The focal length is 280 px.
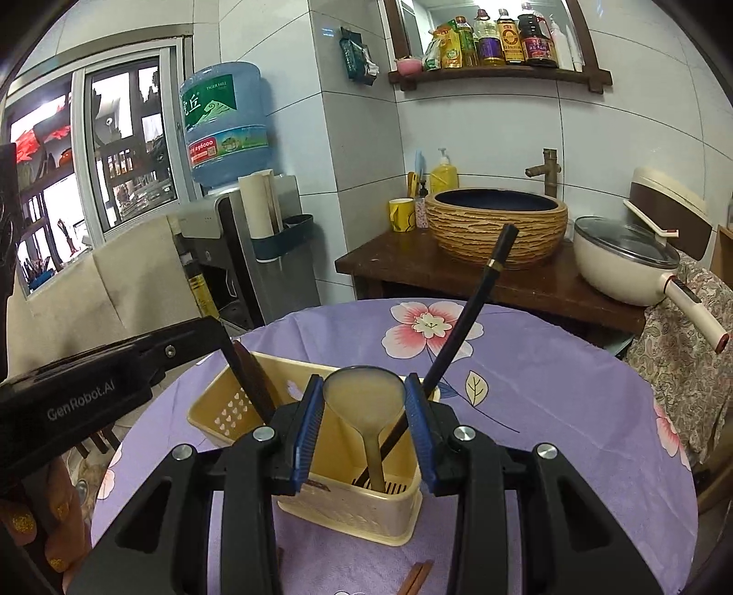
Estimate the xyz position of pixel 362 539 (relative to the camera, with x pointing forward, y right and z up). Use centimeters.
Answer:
(18.6, -0.3, -20.2)

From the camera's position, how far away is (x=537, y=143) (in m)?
0.654

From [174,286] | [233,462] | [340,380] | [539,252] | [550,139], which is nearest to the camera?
[233,462]

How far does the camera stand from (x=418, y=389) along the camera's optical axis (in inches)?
4.28

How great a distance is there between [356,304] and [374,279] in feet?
0.838

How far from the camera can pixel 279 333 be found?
46.7 centimetres

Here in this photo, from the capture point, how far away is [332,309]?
1.650 ft

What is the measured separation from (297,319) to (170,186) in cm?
80.2

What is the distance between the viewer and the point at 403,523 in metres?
0.135

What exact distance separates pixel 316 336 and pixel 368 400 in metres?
0.333

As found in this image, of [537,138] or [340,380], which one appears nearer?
[340,380]

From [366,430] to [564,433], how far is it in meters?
0.255

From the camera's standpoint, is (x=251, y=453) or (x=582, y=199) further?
(x=582, y=199)

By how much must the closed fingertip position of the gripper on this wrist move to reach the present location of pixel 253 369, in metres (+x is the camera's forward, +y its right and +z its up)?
(0.055, -0.080, -0.005)

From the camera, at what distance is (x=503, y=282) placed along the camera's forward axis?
1.770 feet

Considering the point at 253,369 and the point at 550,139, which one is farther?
the point at 550,139

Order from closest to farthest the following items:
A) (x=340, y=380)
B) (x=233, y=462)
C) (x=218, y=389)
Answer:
(x=233, y=462) → (x=340, y=380) → (x=218, y=389)

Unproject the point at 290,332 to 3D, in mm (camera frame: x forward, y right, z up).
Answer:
(464, -128, -39)

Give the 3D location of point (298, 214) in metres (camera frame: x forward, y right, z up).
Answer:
(0.832, -0.210, 0.298)

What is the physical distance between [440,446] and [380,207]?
0.906 m

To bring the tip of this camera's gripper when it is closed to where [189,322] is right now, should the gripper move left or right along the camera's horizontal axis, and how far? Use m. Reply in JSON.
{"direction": "left", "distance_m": 0.086}

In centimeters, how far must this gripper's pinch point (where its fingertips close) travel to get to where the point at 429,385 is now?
3.2

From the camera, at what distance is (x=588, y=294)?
1.481 feet

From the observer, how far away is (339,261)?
0.765 meters

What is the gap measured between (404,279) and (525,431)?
0.469m

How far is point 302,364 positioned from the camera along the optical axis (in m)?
0.178

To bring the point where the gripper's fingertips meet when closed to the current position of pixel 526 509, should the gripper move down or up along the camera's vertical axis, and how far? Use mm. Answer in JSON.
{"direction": "down", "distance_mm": 22}
